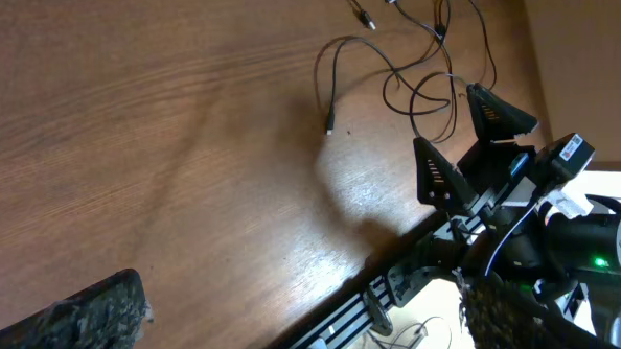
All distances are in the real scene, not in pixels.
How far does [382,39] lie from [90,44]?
39.7 centimetres

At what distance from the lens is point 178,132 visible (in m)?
0.37

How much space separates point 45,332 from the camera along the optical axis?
6.2 centimetres

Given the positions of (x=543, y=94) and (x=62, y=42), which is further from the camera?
(x=543, y=94)

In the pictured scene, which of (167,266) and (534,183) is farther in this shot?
(167,266)

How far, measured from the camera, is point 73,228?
32.2 cm

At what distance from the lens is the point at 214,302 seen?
394 millimetres

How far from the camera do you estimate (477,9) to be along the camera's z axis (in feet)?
2.22

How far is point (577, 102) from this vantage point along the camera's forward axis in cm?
78.0

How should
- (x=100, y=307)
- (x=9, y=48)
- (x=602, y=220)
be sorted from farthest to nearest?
(x=602, y=220)
(x=9, y=48)
(x=100, y=307)

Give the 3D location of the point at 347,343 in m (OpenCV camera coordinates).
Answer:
(0.051, 0.234, 0.471)

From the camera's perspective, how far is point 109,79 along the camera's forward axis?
1.107ft

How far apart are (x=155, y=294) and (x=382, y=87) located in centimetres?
42.1

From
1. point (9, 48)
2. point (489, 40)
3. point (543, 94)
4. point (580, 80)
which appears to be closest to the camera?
point (9, 48)

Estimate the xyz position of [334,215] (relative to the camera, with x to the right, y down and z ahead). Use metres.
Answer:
(0.033, 0.059, 0.484)

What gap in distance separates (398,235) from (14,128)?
50.0 centimetres

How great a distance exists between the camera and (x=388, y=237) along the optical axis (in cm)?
54.0

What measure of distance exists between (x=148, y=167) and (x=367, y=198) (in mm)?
306

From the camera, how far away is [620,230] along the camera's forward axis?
308 mm

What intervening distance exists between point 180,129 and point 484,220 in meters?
0.35

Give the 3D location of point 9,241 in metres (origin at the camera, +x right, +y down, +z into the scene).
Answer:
(-0.264, 0.059, 0.297)

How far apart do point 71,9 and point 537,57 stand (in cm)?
92.4

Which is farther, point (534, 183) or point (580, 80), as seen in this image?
point (580, 80)
